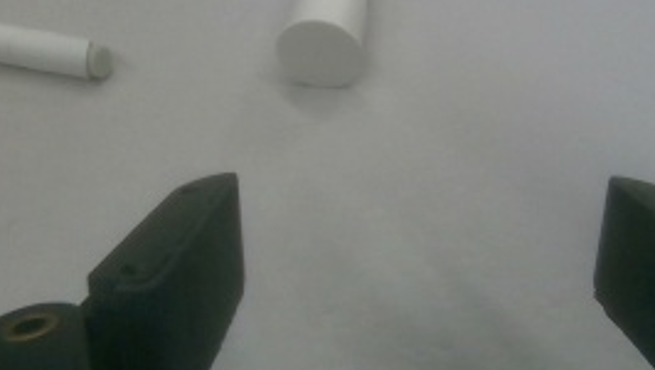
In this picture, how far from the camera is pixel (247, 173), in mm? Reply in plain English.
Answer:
160 mm from the camera.
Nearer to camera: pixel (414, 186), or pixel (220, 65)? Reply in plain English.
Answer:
The nearer one is pixel (414, 186).
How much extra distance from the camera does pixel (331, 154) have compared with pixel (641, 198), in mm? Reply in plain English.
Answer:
Pixel (331, 154) is 77 mm farther back.
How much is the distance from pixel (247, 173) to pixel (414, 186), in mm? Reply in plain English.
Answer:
Close to 49 mm.
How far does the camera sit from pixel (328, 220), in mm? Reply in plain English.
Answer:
Somewhere near 150 mm.
